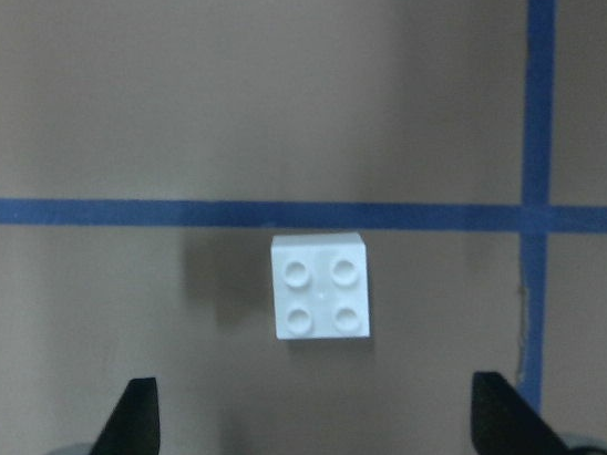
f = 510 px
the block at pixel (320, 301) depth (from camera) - 18 centimetres
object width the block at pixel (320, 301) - 3 centimetres
